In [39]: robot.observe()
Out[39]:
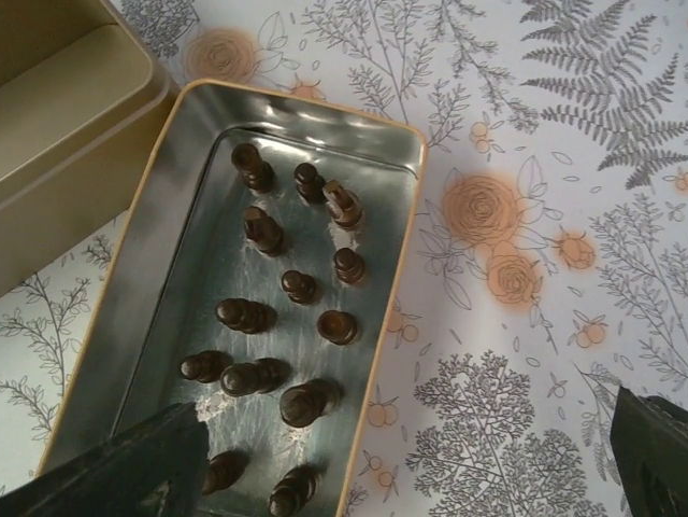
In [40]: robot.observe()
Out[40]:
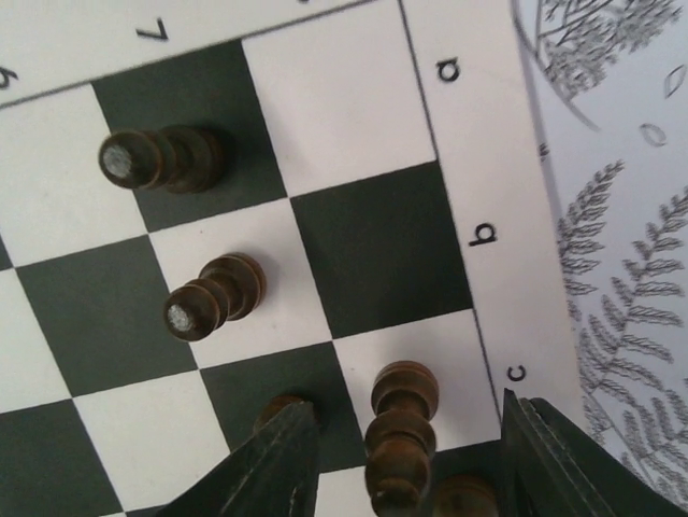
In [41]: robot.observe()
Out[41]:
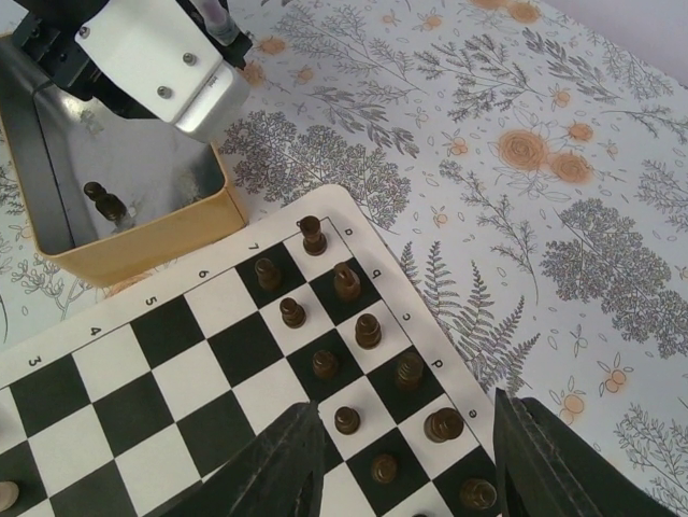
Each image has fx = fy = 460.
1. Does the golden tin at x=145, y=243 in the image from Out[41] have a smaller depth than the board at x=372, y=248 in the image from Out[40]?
no
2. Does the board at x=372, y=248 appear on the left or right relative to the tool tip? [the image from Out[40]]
left
